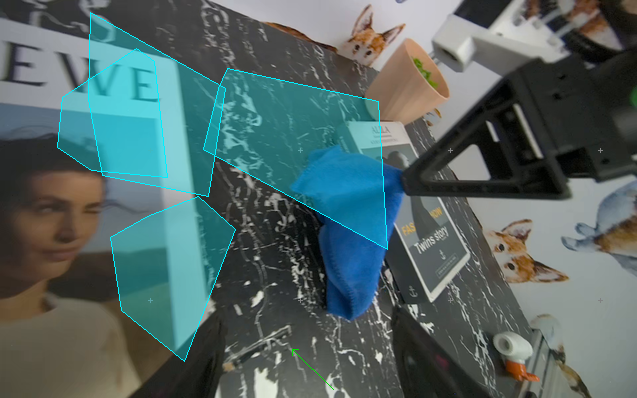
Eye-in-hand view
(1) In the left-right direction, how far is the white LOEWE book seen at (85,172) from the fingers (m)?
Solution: 0.18 left
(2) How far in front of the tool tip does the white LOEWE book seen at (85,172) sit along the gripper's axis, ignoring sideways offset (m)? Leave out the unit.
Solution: 0.10
